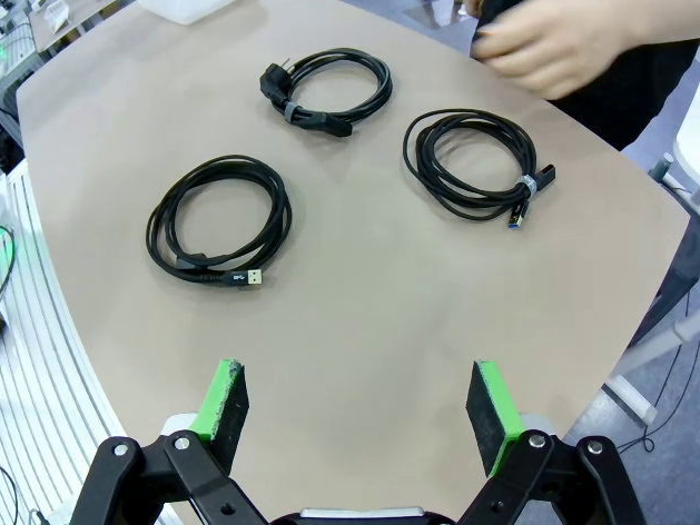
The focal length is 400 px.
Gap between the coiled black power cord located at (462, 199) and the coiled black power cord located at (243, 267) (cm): 12.3
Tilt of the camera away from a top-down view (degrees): 27
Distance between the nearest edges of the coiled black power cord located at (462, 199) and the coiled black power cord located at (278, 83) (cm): 5.0
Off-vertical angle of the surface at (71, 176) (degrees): 90
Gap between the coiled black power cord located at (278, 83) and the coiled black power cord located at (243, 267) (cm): 5.8
